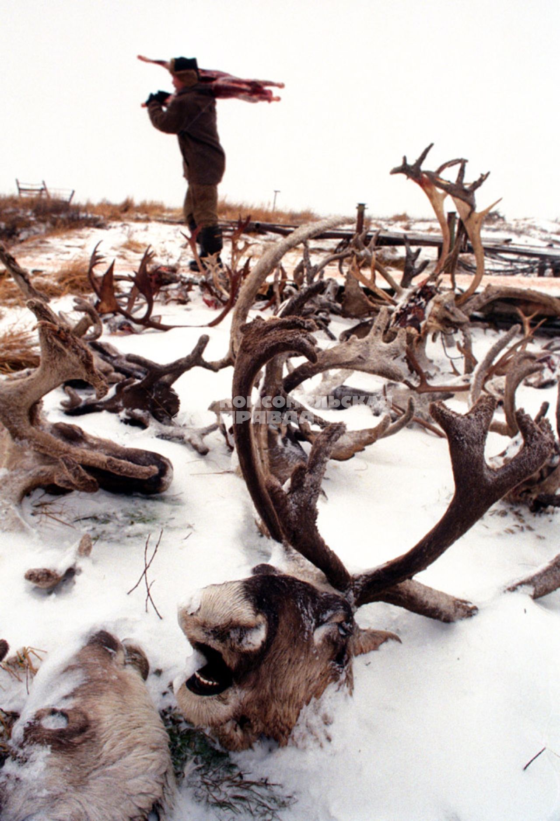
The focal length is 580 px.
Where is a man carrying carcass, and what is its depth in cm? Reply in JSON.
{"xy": [200, 136], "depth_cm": 467.1}
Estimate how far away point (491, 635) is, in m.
1.03
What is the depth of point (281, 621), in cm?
85.0
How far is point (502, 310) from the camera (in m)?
3.63
